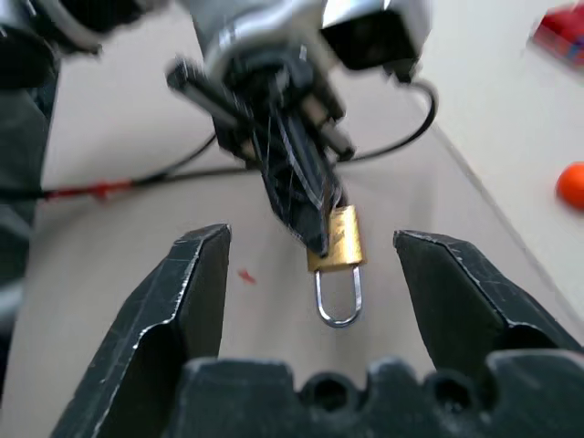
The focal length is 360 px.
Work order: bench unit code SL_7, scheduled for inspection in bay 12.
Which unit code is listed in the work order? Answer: SL_7
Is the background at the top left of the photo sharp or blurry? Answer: The top left background is blurry and out of focus.
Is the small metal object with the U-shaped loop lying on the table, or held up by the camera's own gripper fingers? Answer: Not held by the camera's own gripper
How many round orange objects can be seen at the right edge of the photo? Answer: There is one round orange object at the right edge.
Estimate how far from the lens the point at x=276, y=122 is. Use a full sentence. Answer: The distance between the lens and the point at x=276, y=122 is 15.5 centimetres.
